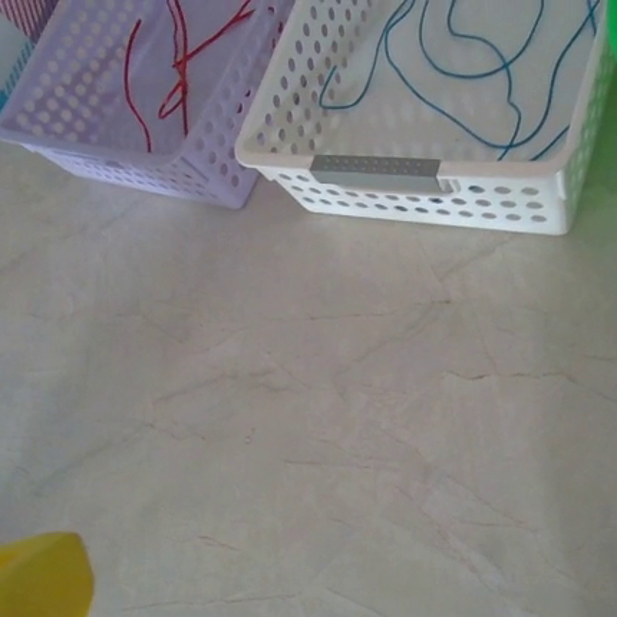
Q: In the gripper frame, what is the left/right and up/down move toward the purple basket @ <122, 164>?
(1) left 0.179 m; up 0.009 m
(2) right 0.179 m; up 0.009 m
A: 1
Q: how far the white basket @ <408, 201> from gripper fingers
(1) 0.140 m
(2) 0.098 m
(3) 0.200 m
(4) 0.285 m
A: 4
